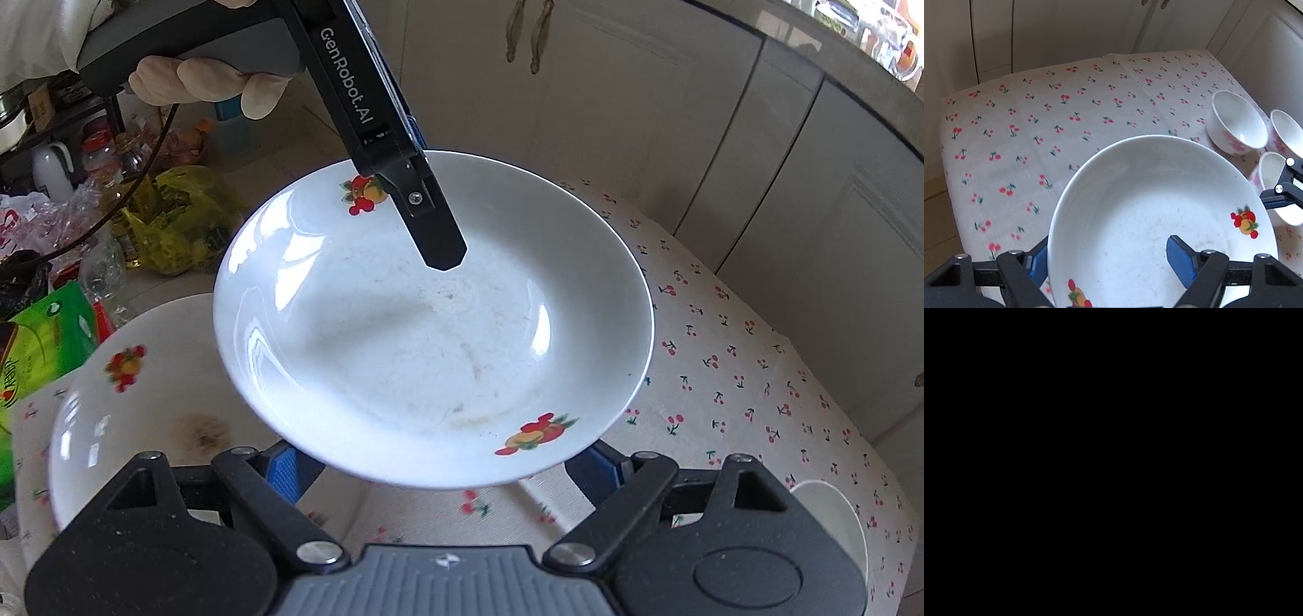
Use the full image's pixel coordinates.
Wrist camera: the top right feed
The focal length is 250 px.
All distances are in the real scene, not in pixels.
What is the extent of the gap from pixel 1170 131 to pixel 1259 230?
210mm

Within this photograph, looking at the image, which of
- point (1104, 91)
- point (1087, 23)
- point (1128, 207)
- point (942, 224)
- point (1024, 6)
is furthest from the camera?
point (942, 224)

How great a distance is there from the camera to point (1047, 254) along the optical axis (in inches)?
4.68

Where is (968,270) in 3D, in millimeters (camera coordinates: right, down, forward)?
(-57, 43, 76)

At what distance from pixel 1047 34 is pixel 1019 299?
1.913 feet

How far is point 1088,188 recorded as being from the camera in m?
0.148

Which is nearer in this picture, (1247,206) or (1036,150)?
(1247,206)

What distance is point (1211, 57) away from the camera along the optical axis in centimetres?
52.9

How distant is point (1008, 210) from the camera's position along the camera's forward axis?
234 mm

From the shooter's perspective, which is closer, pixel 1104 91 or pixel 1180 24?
pixel 1104 91

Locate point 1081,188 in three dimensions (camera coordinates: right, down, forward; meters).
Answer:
(-0.019, 0.020, 0.145)

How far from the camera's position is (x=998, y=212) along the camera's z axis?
0.230 m

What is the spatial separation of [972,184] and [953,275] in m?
0.185

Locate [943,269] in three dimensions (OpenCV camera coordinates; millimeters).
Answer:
(-68, 44, 73)

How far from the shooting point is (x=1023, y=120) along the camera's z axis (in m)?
0.296

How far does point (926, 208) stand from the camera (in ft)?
2.206

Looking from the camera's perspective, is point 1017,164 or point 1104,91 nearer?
point 1017,164

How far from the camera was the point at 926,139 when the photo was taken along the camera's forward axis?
1.705 feet

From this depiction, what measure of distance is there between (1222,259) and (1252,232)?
101mm

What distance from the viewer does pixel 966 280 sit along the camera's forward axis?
0.068 m

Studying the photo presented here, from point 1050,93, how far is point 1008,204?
16.9cm

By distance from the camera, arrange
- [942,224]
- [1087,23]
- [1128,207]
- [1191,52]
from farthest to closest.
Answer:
1. [942,224]
2. [1087,23]
3. [1191,52]
4. [1128,207]

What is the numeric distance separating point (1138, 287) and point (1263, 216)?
0.112m
